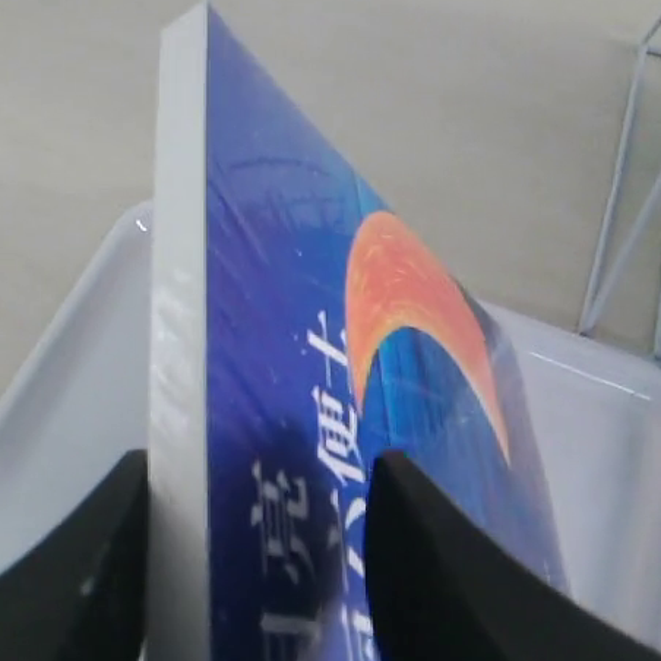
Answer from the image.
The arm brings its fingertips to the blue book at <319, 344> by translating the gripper 1.0 centimeters to the right, 1.9 centimeters up and 2.2 centimeters forward.
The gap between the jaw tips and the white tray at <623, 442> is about 22.1 centimeters.
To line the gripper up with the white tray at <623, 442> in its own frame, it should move 14.2 centimeters to the right and 7.9 centimeters down.
